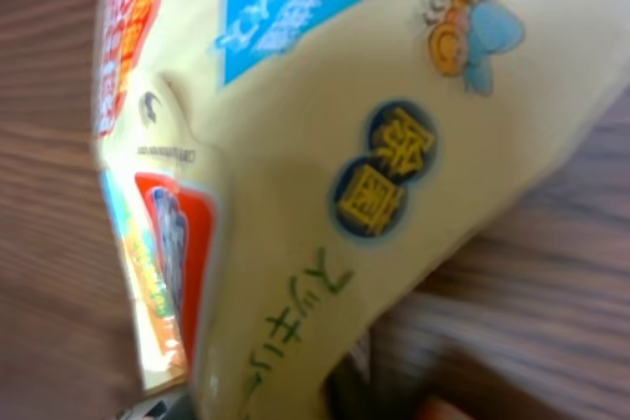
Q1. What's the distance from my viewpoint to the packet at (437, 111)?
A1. 8.5 centimeters or so.

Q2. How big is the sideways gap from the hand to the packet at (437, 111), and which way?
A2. Just about 3.3 centimeters right.

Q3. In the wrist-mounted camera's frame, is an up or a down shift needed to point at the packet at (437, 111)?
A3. Looks like up.

